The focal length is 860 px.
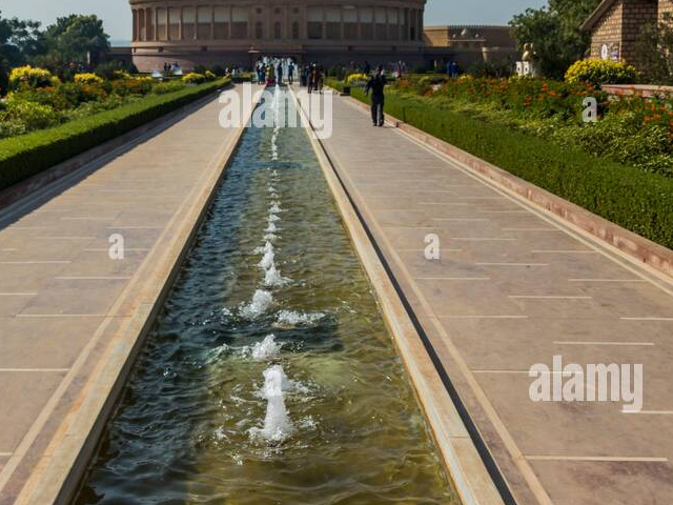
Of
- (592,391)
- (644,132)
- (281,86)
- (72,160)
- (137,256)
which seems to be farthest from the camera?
(281,86)

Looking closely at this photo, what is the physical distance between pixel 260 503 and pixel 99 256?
571cm

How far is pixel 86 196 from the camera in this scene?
1410 centimetres

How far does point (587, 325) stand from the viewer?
7.61m

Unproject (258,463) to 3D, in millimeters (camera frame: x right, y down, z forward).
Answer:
(-472, 1237, 5215)

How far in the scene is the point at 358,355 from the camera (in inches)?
278

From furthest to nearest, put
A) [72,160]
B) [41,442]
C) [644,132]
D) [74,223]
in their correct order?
[72,160], [644,132], [74,223], [41,442]

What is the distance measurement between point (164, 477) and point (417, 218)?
8.02 meters

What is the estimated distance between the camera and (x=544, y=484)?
15.7ft

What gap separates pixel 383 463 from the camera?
5272 millimetres

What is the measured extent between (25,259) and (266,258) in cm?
280

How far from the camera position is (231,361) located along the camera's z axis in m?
6.87

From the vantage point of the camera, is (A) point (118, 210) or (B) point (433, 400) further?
(A) point (118, 210)

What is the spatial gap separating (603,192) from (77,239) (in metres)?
6.97

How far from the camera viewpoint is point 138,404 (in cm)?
607

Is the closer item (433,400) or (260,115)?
(433,400)

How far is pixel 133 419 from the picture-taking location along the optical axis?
5.84 m

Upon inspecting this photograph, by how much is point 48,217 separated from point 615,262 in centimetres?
766

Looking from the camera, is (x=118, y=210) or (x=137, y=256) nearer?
(x=137, y=256)

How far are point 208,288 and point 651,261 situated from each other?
487 cm

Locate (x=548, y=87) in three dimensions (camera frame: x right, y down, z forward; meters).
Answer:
(5.40, -4.23, 22.01)

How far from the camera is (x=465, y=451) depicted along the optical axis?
5017 millimetres

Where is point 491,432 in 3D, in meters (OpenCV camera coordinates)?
(0.93, 1.08, 5.43)
